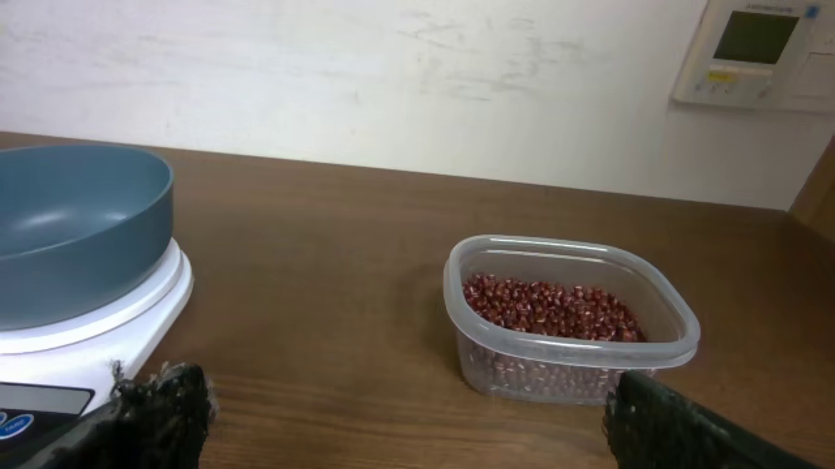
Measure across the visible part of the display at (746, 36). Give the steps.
Physical size: about 8.1 cm
Endpoints: (722, 34), (787, 40)
Size in pixels = sqrt((787 - 722)^2 + (40 - 34)^2) = 65 px
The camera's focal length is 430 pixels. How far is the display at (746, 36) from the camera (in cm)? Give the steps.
Distance from the camera = focal length * physical size / size in pixels = 430 * 8.1 / 65 = 53.6 cm
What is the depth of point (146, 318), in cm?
29.2
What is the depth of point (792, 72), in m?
0.535
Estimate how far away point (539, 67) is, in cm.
54.6
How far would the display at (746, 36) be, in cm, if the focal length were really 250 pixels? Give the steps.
Distance from the camera = focal length * physical size / size in pixels = 250 * 8.1 / 65 = 31.2 cm
